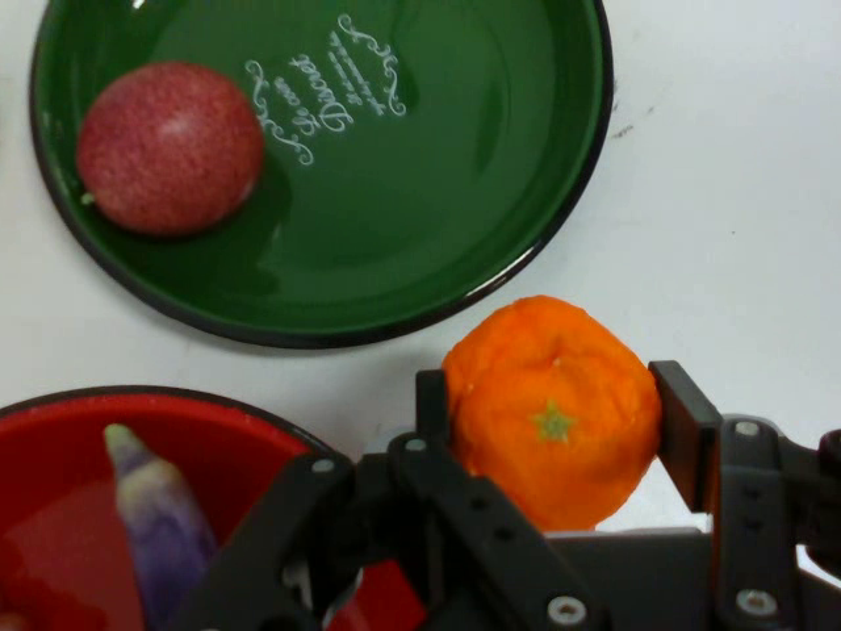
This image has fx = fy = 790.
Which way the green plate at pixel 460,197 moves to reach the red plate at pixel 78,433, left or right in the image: left.
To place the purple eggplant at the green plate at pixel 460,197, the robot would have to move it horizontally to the right in the image.
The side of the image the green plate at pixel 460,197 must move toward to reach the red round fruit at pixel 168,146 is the left.
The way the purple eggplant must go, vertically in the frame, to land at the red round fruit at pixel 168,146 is up.
